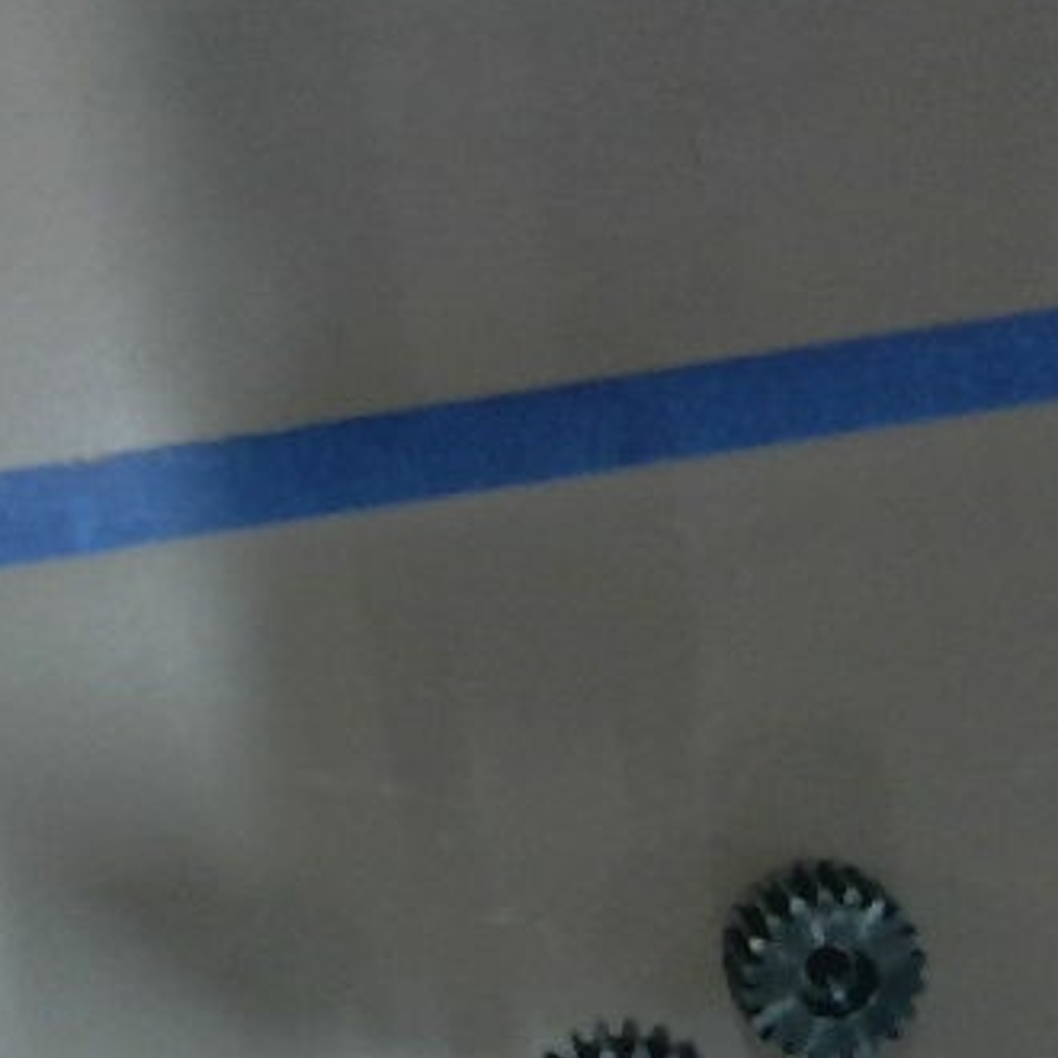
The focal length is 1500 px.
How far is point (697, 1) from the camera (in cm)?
16.0
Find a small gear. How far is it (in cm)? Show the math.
Pixel: (825, 960)
Edge pixels: (761, 882), (884, 1039)
Size in pixels = sqrt((884 - 761)**2 + (1039 - 882)**2) = 199 px
Actual size ~ 2.4 cm
Distance from the camera = focal length * actual size / size in pixels = 1500 * 2.4 / 199 = 18.1 cm
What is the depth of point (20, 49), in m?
0.152
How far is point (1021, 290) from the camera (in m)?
0.171
